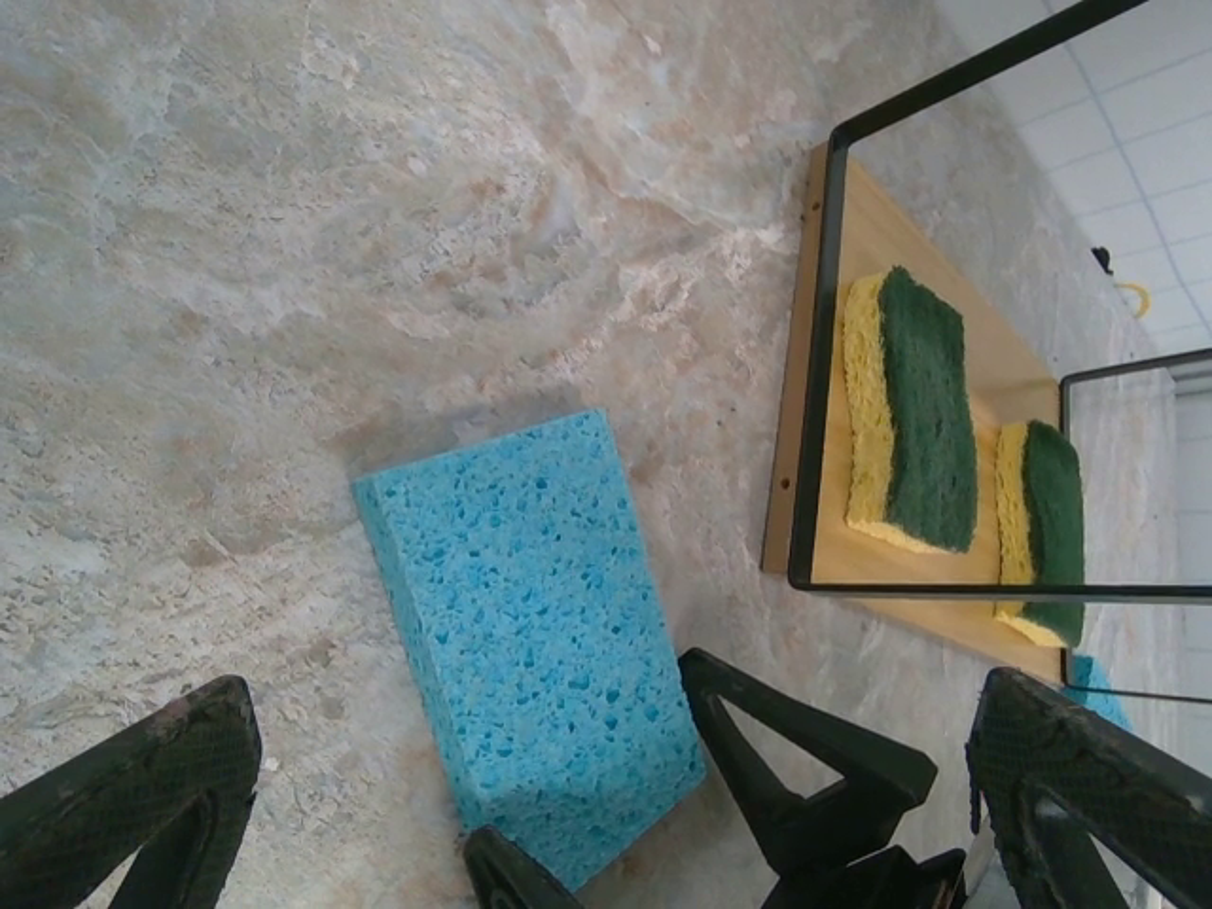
To bring the floor sponge at column 902, row 336 toward the light blue sponge at column 506, row 544, should the gripper drag it rightward in the image?
no
Suppose something hits the light blue sponge at column 506, row 544 on the side opposite the floor sponge at column 902, row 336. Does the light blue sponge at column 506, row 544 move left or right in the image?
right
If someone viewed this photo upside down, would the floor sponge at column 902, row 336 look lower than the light blue sponge at column 506, row 544 to them?
yes
Flicking between left and right images of a stereo camera here, which would appear to jump more: the floor sponge at column 902, row 336 or the light blue sponge at column 506, row 544?
the light blue sponge
